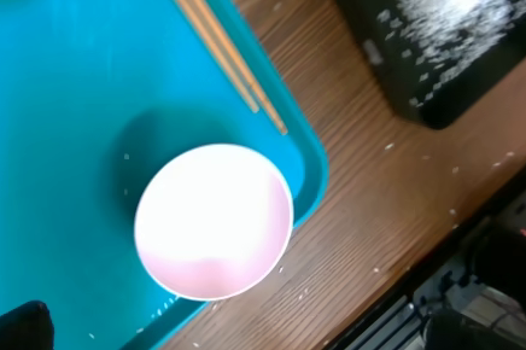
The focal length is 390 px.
Laying a cloth over one half of the frame, right or left, which half leaves the part of the teal tray near (38, 73) covered?
1. right 2. left
Answer: 2
Would it be wrong to say the part of the teal tray near (38, 73) is in the left half of the picture?
1. yes 2. no
Answer: 2
